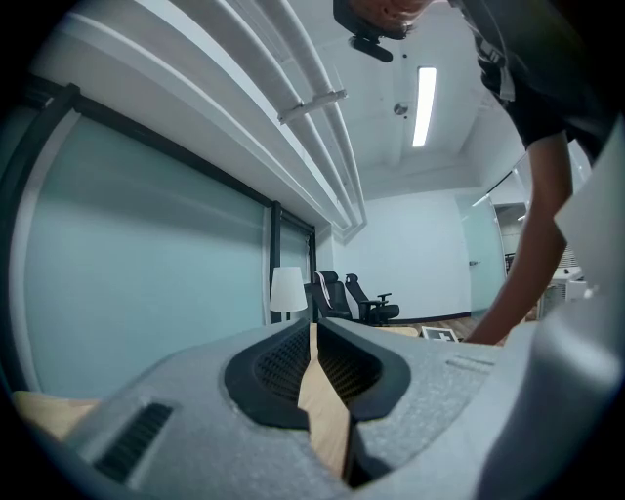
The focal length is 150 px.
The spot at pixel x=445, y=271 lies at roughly 2.2 m from the camera.
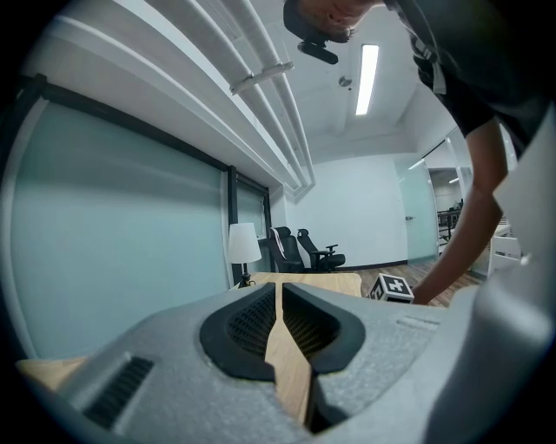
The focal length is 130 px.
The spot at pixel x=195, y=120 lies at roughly 0.6 m from the camera.
